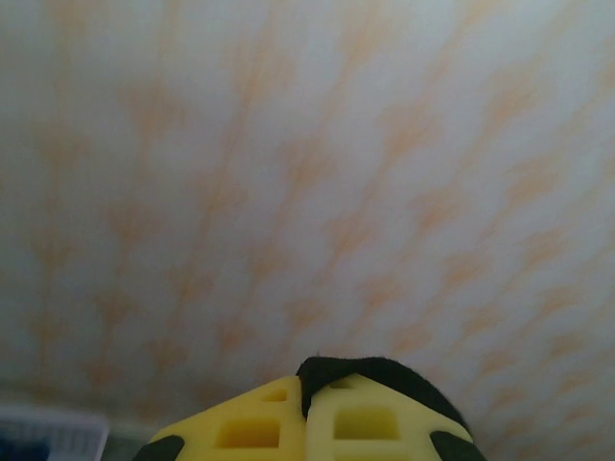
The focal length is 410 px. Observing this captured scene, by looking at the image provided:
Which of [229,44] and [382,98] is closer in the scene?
[229,44]

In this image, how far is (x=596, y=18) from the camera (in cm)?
32.5

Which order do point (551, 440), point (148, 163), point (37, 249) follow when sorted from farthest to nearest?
1. point (551, 440)
2. point (37, 249)
3. point (148, 163)

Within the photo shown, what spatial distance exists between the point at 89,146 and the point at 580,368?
2.243ft

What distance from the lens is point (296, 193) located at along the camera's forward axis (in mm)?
399

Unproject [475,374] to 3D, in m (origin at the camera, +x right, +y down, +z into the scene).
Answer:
(0.238, 0.205, 0.576)

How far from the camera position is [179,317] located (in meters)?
0.484

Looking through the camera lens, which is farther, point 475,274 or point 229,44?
point 475,274

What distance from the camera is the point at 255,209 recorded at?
0.407 m

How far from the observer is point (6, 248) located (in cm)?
41.5

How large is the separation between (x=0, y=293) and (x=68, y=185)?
0.177 meters

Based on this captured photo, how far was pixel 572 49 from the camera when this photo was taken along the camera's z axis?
337mm

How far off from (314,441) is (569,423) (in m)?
0.790

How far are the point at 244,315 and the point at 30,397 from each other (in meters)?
0.334

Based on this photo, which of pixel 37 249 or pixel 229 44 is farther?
pixel 37 249

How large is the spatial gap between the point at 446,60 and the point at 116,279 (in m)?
0.394

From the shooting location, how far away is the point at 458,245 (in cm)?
44.6

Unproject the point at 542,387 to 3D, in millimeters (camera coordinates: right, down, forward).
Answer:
(351, 235, 604)

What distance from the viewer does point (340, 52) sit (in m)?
0.328

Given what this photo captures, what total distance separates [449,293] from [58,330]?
1.550 ft

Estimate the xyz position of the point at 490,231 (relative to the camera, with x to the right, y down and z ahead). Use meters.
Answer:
(0.196, 0.001, 0.438)

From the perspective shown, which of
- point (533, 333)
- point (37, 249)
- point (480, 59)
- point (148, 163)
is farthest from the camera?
point (533, 333)

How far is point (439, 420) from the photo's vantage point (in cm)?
6.7
